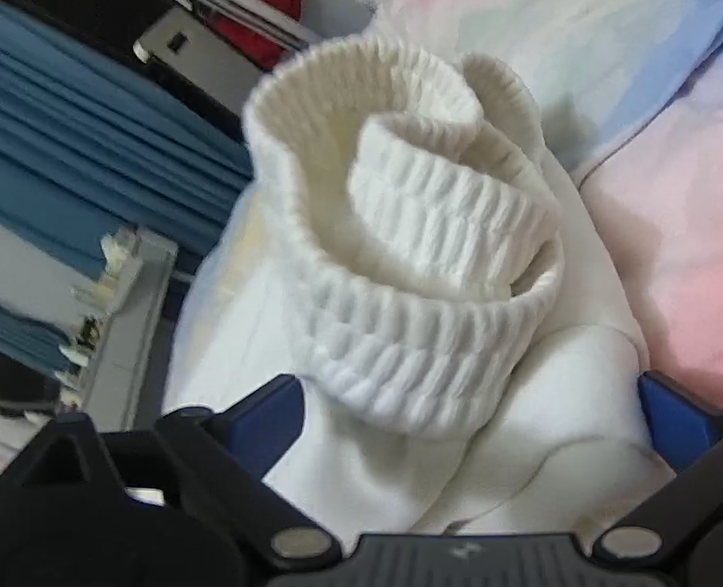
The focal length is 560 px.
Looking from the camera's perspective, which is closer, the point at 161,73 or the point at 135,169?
the point at 161,73

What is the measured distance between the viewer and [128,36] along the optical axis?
171.6cm

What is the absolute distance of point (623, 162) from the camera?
8.69 inches

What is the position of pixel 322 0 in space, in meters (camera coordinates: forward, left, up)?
(1.542, 0.147, 0.874)

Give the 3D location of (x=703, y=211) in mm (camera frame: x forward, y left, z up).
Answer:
(177, -124, 29)

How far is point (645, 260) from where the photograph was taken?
193 mm

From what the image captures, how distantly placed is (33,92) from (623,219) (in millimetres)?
2053

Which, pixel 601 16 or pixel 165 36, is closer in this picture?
pixel 601 16

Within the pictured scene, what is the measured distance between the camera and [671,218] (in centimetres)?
18.9

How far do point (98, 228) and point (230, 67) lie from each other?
1.211 m

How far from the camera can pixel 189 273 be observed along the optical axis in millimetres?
2102

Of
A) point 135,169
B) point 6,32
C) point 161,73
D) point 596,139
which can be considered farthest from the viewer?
point 135,169

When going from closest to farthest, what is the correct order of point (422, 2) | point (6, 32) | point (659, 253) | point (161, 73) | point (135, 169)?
point (659, 253)
point (422, 2)
point (161, 73)
point (6, 32)
point (135, 169)

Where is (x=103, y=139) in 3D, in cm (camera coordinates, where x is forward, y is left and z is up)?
(180.4, 93.6, 51.7)

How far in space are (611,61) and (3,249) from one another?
2388 millimetres

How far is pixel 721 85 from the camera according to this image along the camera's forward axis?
186 mm

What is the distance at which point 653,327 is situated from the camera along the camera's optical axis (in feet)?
0.589

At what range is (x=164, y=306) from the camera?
2.203 m

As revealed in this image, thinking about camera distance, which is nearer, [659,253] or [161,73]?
[659,253]

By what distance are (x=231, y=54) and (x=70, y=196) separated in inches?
44.93

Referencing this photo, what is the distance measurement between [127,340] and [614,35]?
5.616 feet

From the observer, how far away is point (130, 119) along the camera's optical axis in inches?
69.73

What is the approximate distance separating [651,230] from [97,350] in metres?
1.716
